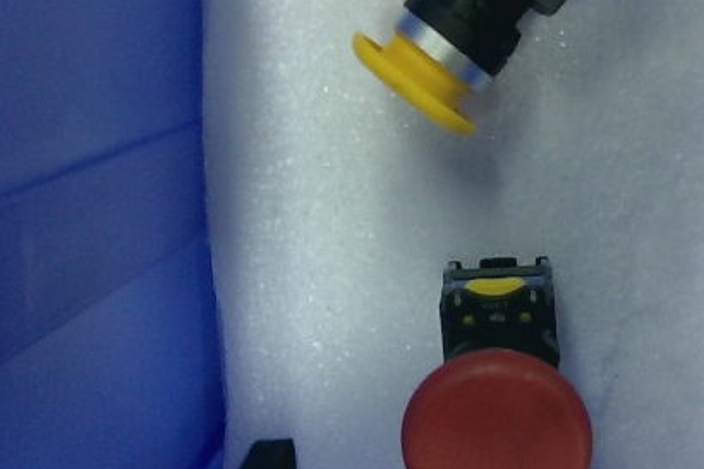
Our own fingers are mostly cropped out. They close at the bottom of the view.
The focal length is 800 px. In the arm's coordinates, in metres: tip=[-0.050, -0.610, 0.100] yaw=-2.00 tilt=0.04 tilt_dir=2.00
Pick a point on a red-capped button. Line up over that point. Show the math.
Red-capped button: at (497, 449)
Where the gripper would land: (533, 457)
Offset right in the picture ≈ -0.007 m
Offset up in the picture ≈ 0.004 m
Picture right, in the arm's axes = (cos(yaw), sin(yaw)) = (cos(-2.00), sin(-2.00)) = (-0.416, -0.909)
Picture up, in the arm's axes = (-sin(yaw), cos(yaw)) = (0.909, -0.416)
Move = offset right × picture right + offset up × picture up = -0.007 × (-0.416, -0.909) + 0.004 × (0.909, -0.416) = (0.007, 0.005) m
Target = tip + move = (-0.050, -0.610) + (0.007, 0.005) = (-0.043, -0.605) m
Length of the move = √(0.007² + 0.005²) = 0.009 m
Lined up before the move (within 0.02 m)? 0.009 < 0.02, so yes
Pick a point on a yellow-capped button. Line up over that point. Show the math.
Yellow-capped button: at (500, 14)
Where the gripper would land: (533, 457)
Offset right in the picture ≈ -0.005 m
Offset up in the picture ≈ 0.090 m
Picture right, in the arm's axes = (cos(yaw), sin(yaw)) = (cos(-2.00), sin(-2.00)) = (-0.416, -0.909)
Picture up, in the arm's axes = (-sin(yaw), cos(yaw)) = (0.909, -0.416)
Move = offset right × picture right + offset up × picture up = -0.005 × (-0.416, -0.909) + 0.090 × (0.909, -0.416) = (0.084, -0.033) m
Target = tip + move = (-0.050, -0.610) + (0.084, -0.033) = (0.034, -0.643) m
Length of the move = √(0.084² + (-0.033)²) = 0.090 m
Lined up before the move (within 0.02 m)? 0.090 ≥ 0.02, so no
